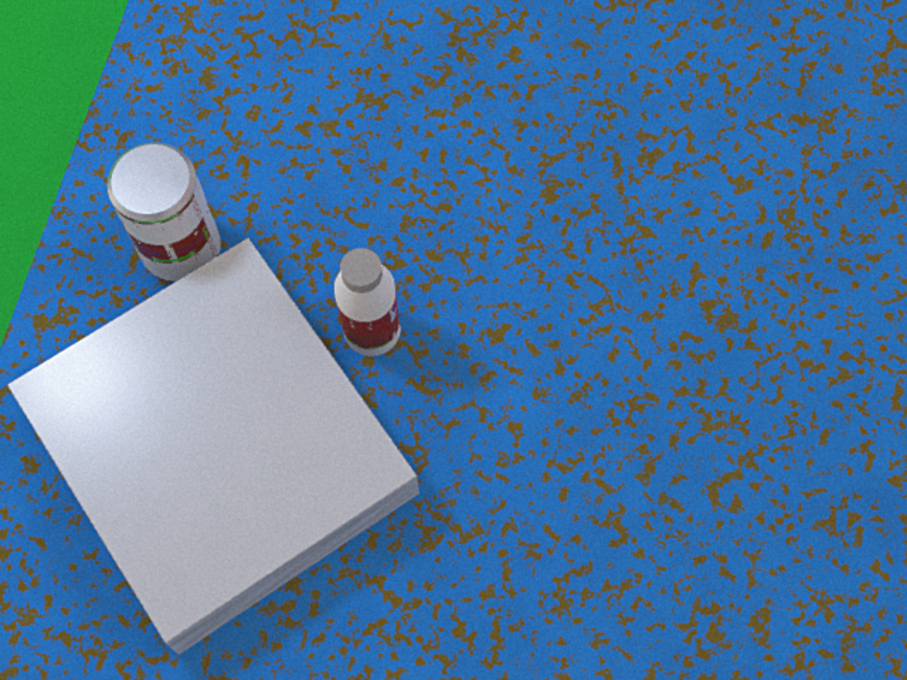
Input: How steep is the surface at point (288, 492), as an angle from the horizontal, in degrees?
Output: 0
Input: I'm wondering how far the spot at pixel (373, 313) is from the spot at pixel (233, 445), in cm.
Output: 14.3
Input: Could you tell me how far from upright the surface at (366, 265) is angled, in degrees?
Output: 90
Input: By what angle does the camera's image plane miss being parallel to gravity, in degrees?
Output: 69
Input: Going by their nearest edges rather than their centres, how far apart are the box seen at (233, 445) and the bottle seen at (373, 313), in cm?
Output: 2.2
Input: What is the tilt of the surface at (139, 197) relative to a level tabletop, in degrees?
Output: 0
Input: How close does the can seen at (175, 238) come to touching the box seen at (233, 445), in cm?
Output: 1.4
